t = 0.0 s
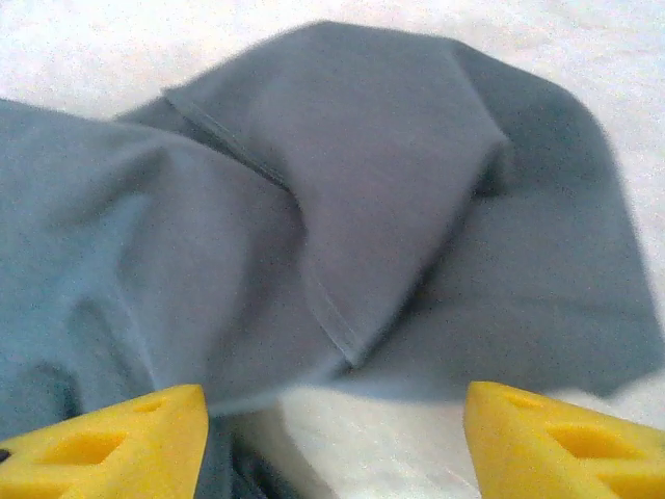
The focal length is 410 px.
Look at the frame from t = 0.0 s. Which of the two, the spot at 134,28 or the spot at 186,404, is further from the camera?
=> spot at 134,28
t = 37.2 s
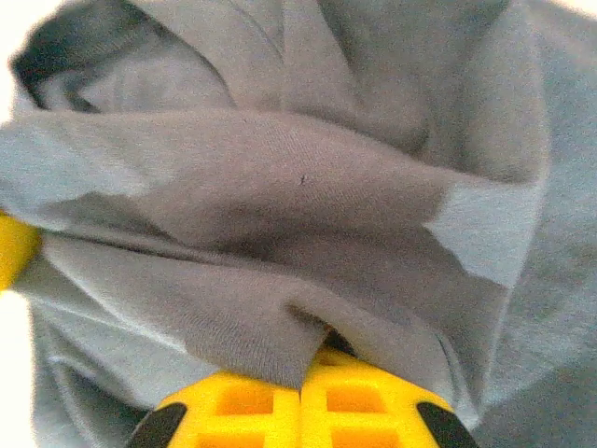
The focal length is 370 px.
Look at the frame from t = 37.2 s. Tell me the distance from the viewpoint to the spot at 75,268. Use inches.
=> 4.3
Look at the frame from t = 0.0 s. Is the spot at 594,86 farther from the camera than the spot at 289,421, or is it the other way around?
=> spot at 289,421
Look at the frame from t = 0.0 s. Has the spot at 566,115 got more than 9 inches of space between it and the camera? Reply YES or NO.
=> NO
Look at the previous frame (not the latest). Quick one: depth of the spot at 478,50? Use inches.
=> 5.2
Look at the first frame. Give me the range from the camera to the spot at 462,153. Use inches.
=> 4.1
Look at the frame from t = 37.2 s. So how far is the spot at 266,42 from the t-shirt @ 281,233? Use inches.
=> 3.3
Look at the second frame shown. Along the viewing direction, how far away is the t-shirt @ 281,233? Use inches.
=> 4.3
